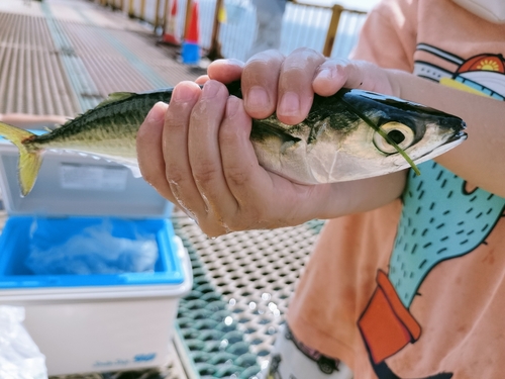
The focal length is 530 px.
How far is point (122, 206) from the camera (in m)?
0.839
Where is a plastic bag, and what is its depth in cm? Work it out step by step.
Position in the image: (90, 251)
Edge pixels: (30, 249), (158, 252)
Size in pixels = √((158 - 30)² + (252 - 249)²) = 128 px
Physical size ≈ 18.8 cm
Depth = focal length · physical size / size in pixels = 530 · 18.8 / 128 = 77.8 cm
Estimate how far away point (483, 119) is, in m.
0.442
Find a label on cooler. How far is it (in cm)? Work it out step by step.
Position in the image: (93, 177)
Edge pixels: (60, 175), (127, 178)
Size in pixels = √((127 - 60)² + (178 - 175)²) = 67 px
Physical size ≈ 10.1 cm
Depth = focal length · physical size / size in pixels = 530 · 10.1 / 67 = 79.9 cm
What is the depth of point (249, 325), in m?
0.863
